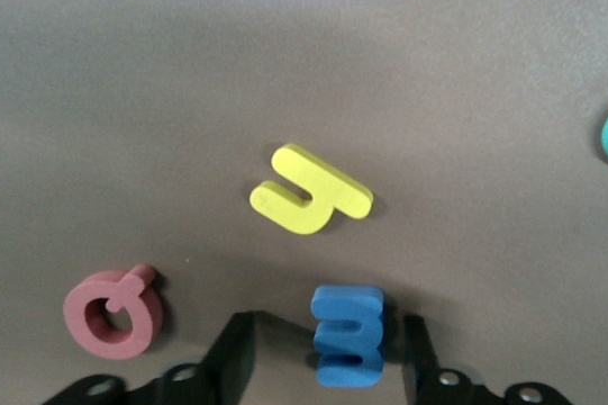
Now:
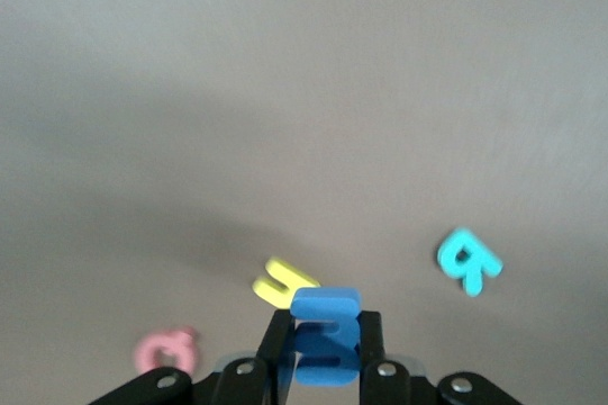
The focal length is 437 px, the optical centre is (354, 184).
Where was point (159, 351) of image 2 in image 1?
[100, 306]
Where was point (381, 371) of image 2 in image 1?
on the gripper
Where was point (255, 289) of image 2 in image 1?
[255, 204]
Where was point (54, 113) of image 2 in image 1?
out of view
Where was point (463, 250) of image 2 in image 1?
out of view
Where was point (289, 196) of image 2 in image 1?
[309, 17]
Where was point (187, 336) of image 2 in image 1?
[143, 283]
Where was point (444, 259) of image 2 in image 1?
out of view
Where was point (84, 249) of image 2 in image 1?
out of view
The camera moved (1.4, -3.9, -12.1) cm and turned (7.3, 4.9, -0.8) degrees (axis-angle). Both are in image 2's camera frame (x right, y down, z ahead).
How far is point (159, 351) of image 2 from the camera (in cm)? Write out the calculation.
Same point in image 1: (100, 306)
Lens distortion: small
Without the rotation = (100, 306) rotated by (-7.3, -4.9, 0.8) degrees = (31, 374)
Shift in x = 31 - 159 = -128 px
Pixels from centre = 31 - 354 = -323 px
Depth = (focal length * move right - pixels from centre * move ahead) / shift = (437 * 1.4 - (-323) * (-12.1)) / (-128) = (611.8 - 3908.3) / (-128) = -3296.5 / (-128) = 25.8 cm
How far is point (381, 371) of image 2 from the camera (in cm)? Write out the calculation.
Same point in image 1: it moves with the camera, so can't triangulate
Depth ~ 11.7 cm
